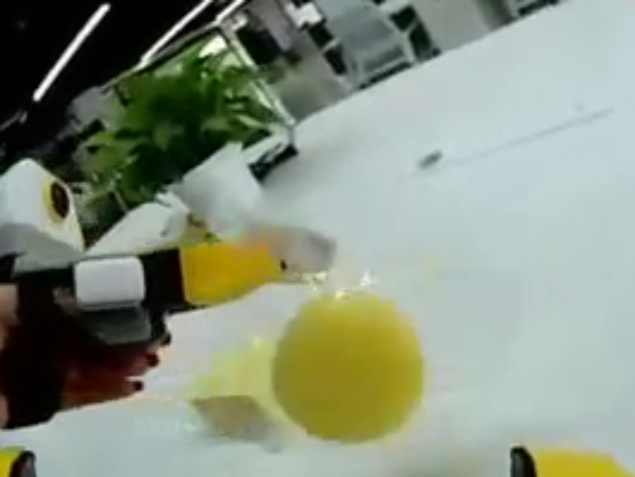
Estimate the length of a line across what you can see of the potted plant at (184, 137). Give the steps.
Physical size ~ 26.1 cm
Opposite edges: (167, 187), (214, 56)
Apparent size = sqrt((214 - 167)**2 + (187 - 56)**2) = 139 px
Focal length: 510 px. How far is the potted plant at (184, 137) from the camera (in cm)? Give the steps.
Distance from the camera = focal length * physical size / apparent size = 510 * 26.1 / 139 = 95.8 cm
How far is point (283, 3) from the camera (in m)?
5.44
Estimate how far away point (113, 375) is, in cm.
26.2
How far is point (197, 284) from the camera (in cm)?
23.4
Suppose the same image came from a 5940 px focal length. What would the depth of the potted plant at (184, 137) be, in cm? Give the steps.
Distance from the camera = focal length * physical size / apparent size = 5940 * 26.1 / 139 = 1115.4 cm
